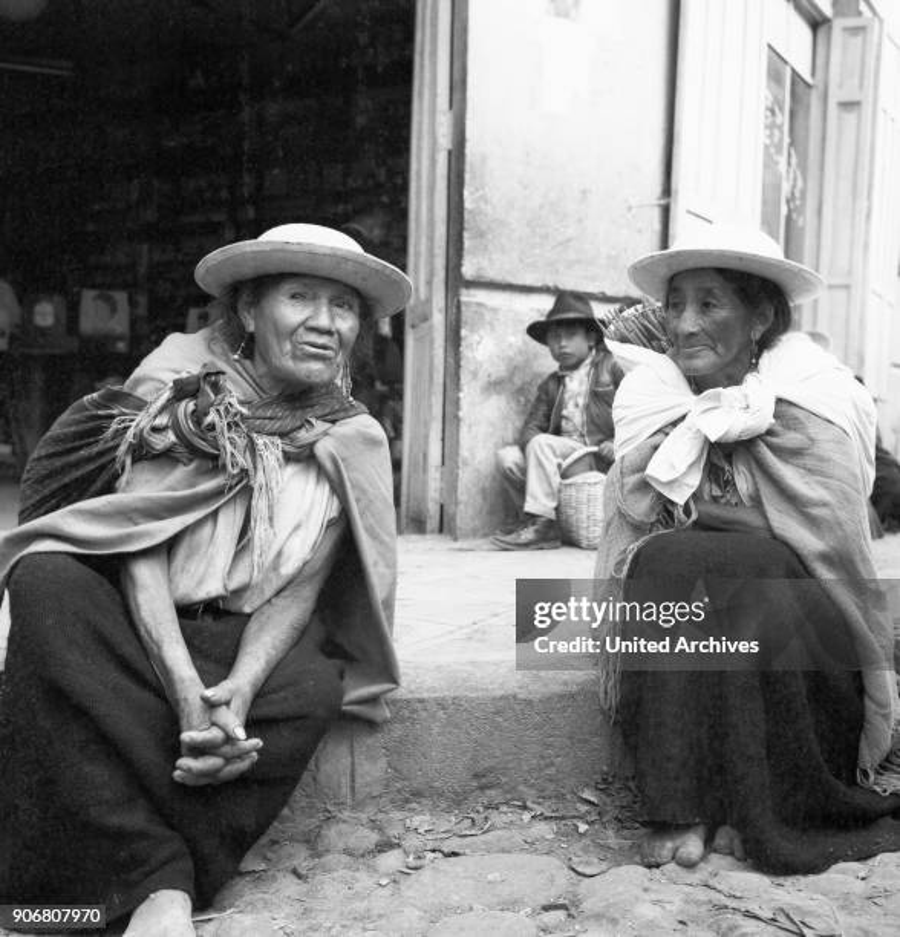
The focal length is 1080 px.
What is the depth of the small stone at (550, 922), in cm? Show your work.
Endpoints: (535, 924), (570, 919)
Actual size: about 6.9 cm
Size in pixels = sqrt((570 - 535)^2 + (924 - 919)^2) = 35 px
Depth = focal length * actual size / size in pixels = 1080 * 6.9 / 35 = 212.9 cm
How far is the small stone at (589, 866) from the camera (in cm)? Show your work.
Endpoints: (567, 865), (610, 866)
Actual size: about 9.4 cm
Size in pixels = sqrt((610 - 567)^2 + (866 - 865)^2) = 43 px
Depth = focal length * actual size / size in pixels = 1080 * 9.4 / 43 = 236.1 cm
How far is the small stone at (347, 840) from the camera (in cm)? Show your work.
Endpoints: (317, 833), (380, 841)
Actual size: about 14.9 cm
Size in pixels = sqrt((380 - 317)^2 + (841 - 833)^2) = 64 px
Depth = focal length * actual size / size in pixels = 1080 * 14.9 / 64 = 251.4 cm
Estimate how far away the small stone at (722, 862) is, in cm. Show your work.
Endpoints: (703, 861), (750, 869)
Actual size: about 10.0 cm
Size in pixels = sqrt((750 - 703)^2 + (869 - 861)^2) = 48 px
Depth = focal length * actual size / size in pixels = 1080 * 10.0 / 48 = 225.0 cm
